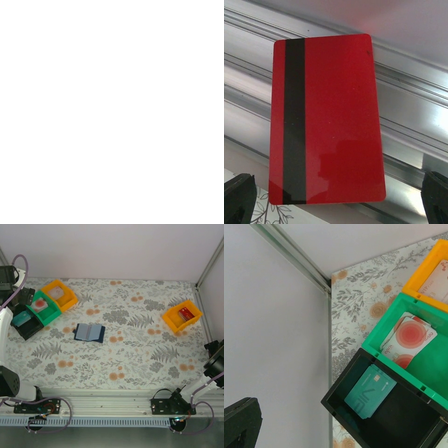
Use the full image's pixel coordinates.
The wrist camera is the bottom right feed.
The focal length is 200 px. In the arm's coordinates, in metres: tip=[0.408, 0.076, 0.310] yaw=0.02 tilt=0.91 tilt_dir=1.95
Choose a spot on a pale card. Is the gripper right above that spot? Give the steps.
Pale card: pixel (445, 281)
Going straight down, the gripper lands at: (429, 416)
Gap right in the picture ~ 0.067 m
Gap up in the picture ~ 0.227 m
Picture right, in the arm's axes = (cos(yaw), sin(yaw)) = (cos(0.02), sin(0.02)) = (1.000, 0.020)
Picture up, in the arm's axes = (-sin(yaw), cos(yaw)) = (-0.020, 1.000)
Move = gap right * picture right + gap up * picture up = 0.067 * (1.000, 0.020) + 0.227 * (-0.020, 1.000) = (0.062, 0.228) m
Target = tip + move = (0.408, 0.076) + (0.062, 0.228) = (0.470, 0.304) m
Distance to move = sqrt(0.062**2 + 0.228**2) = 0.236 m
Lined up (within 0.02 m)? 0.236 >= 0.02, so no
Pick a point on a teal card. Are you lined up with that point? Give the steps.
Teal card: pixel (370, 390)
Going straight down, the gripper lands at: (429, 416)
Gap right in the picture ~ -0.095 m
Gap up in the picture ~ 0.046 m
Picture right, in the arm's axes = (cos(yaw), sin(yaw)) = (cos(0.02), sin(0.02)) = (1.000, 0.020)
Picture up, in the arm's axes = (-sin(yaw), cos(yaw)) = (-0.020, 1.000)
Move = gap right * picture right + gap up * picture up = -0.095 * (1.000, 0.020) + 0.046 * (-0.020, 1.000) = (-0.096, 0.044) m
Target = tip + move = (0.408, 0.076) + (-0.096, 0.044) = (0.312, 0.120) m
Distance to move = sqrt((-0.096)**2 + 0.044**2) = 0.106 m
Lined up (within 0.02 m)? 0.106 >= 0.02, so no
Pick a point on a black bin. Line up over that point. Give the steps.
Black bin: pixel (404, 420)
Going straight down, the gripper lands at: (429, 416)
Gap right in the picture ~ -0.042 m
Gap up in the picture ~ -0.006 m
Picture right, in the arm's axes = (cos(yaw), sin(yaw)) = (cos(0.02), sin(0.02)) = (1.000, 0.020)
Picture up, in the arm's axes = (-sin(yaw), cos(yaw)) = (-0.020, 1.000)
Move = gap right * picture right + gap up * picture up = -0.042 * (1.000, 0.020) + (-0.006) * (-0.020, 1.000) = (-0.042, -0.007) m
Target = tip + move = (0.408, 0.076) + (-0.042, -0.007) = (0.366, 0.069) m
Distance to move = sqrt((-0.042)**2 + (-0.007)**2) = 0.043 m
Lined up before the move (within 0.02 m)? 0.043 >= 0.02, so no
